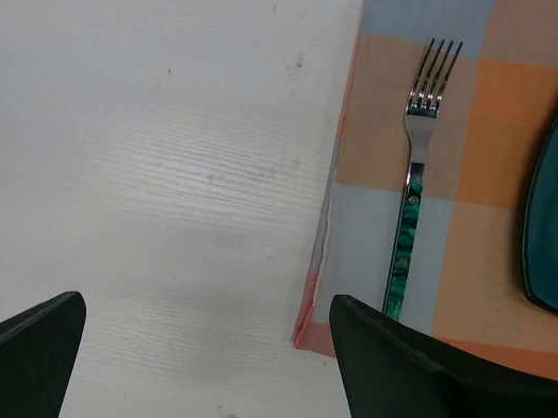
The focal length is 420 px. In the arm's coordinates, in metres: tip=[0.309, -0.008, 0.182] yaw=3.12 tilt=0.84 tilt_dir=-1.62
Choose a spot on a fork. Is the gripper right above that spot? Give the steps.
Fork: at (426, 93)
Spot straight below the gripper: (210, 267)
Offset right in the picture ≈ 0.157 m
Offset up in the picture ≈ 0.129 m
Picture right, in the arm's axes = (cos(yaw), sin(yaw)) = (cos(3.12), sin(3.12)) = (-1.000, 0.022)
Picture up, in the arm's axes = (-sin(yaw), cos(yaw)) = (-0.022, -1.000)
Move = offset right × picture right + offset up × picture up = 0.157 × (-1.000, 0.022) + 0.129 × (-0.022, -1.000) = (-0.160, -0.126) m
Goal = tip + move = (0.309, -0.008) + (-0.160, -0.126) = (0.149, -0.134) m
Distance to move = √((-0.160)² + (-0.126)²) = 0.204 m
Lined up (within 0.02 m)? 0.204 ≥ 0.02, so no
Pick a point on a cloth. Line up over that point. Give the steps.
Cloth: at (507, 87)
Spot straight below the gripper: (210, 267)
Offset right in the picture ≈ 0.217 m
Offset up in the picture ≈ 0.134 m
Picture right, in the arm's axes = (cos(yaw), sin(yaw)) = (cos(3.12), sin(3.12)) = (-1.000, 0.022)
Picture up, in the arm's axes = (-sin(yaw), cos(yaw)) = (-0.022, -1.000)
Move = offset right × picture right + offset up × picture up = 0.217 × (-1.000, 0.022) + 0.134 × (-0.022, -1.000) = (-0.220, -0.129) m
Goal = tip + move = (0.309, -0.008) + (-0.220, -0.129) = (0.089, -0.137) m
Distance to move = √((-0.220)² + (-0.129)²) = 0.255 m
Lined up before moving (within 0.02 m)? 0.255 ≥ 0.02, so no
